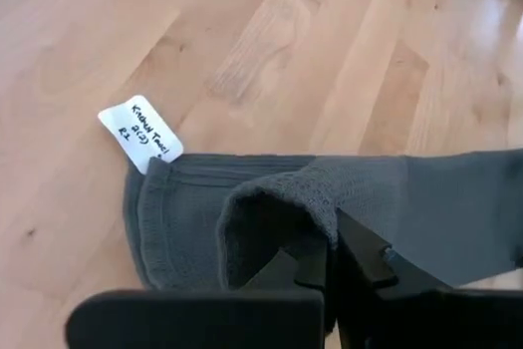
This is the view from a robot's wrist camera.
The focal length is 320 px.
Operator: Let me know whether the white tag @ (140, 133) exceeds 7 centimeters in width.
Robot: No.
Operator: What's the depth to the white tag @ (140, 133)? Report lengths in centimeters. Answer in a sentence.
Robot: The camera is separated from the white tag @ (140, 133) by 22.1 centimeters.
